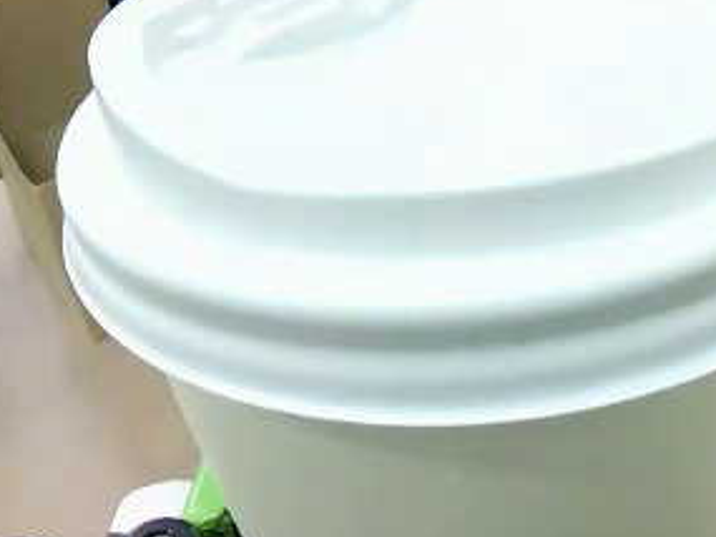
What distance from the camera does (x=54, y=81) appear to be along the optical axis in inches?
19.50

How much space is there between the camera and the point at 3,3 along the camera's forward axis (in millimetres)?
460

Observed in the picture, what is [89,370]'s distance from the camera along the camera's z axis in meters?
0.44

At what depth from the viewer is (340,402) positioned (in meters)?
0.07

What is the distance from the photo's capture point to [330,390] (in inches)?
2.68

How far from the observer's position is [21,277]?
0.54 meters

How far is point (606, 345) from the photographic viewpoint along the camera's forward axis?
0.06 m

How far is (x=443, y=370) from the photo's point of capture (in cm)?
6.5
